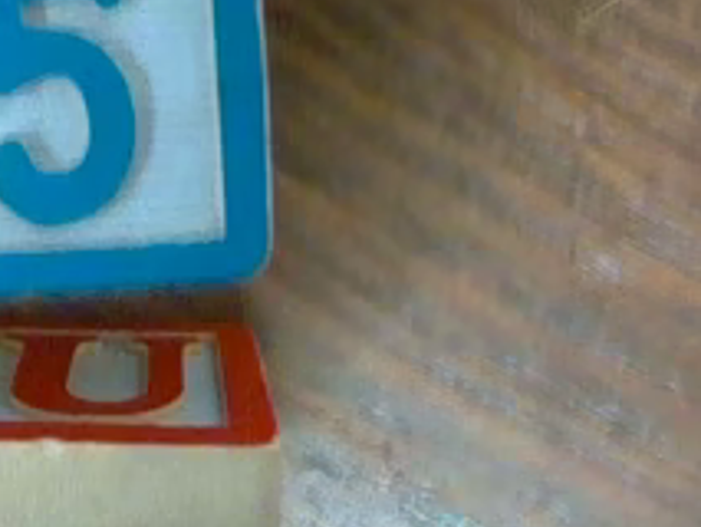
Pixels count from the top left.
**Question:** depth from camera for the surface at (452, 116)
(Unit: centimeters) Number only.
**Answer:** 11.1

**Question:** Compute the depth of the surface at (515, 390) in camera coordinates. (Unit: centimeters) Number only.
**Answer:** 11.9

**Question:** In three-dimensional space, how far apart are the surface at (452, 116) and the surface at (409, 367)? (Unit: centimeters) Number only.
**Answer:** 2.6

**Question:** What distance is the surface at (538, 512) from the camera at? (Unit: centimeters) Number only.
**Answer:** 12.3

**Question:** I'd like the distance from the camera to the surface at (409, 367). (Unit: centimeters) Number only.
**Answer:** 11.7

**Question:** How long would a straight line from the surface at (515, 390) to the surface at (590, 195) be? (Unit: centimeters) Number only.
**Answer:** 2.1

